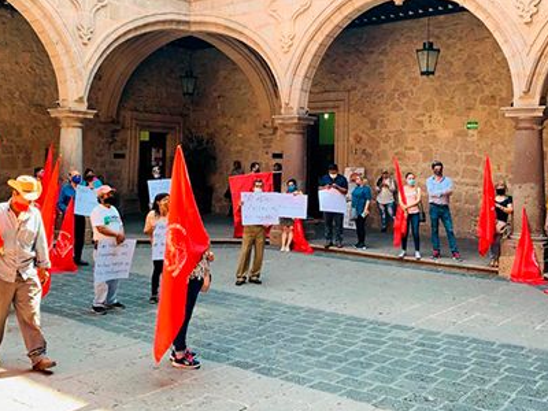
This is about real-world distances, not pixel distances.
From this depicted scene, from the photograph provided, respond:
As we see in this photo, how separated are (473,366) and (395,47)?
10.8 meters

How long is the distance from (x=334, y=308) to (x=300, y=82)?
633 centimetres

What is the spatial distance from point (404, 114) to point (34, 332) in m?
11.3

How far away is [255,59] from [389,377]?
39.7ft

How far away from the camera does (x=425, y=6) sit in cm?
1265

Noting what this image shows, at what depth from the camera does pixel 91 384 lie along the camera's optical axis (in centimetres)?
436

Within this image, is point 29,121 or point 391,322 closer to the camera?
point 391,322

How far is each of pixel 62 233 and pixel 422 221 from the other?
753 cm

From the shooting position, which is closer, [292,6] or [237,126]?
[292,6]

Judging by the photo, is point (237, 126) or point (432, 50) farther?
point (237, 126)

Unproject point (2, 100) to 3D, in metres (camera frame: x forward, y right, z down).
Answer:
(13.95, -6.51, -2.51)

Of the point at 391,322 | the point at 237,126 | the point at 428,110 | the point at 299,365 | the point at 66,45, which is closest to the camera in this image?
the point at 299,365

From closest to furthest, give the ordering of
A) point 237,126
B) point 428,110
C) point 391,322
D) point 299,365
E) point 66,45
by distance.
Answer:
point 299,365 < point 391,322 < point 66,45 < point 428,110 < point 237,126

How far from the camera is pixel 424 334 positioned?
5.97 metres

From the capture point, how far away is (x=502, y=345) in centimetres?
565

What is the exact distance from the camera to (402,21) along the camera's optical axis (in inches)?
558

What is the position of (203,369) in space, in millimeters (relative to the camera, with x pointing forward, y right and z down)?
(4780, -572, 1325)

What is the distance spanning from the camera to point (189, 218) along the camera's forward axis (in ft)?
16.0

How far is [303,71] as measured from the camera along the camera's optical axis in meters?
12.1

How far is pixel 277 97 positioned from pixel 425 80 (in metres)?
4.11

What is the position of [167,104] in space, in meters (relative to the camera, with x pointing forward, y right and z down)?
(17.94, -3.25, -3.09)

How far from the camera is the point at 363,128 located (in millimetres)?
14943

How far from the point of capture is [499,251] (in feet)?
35.4
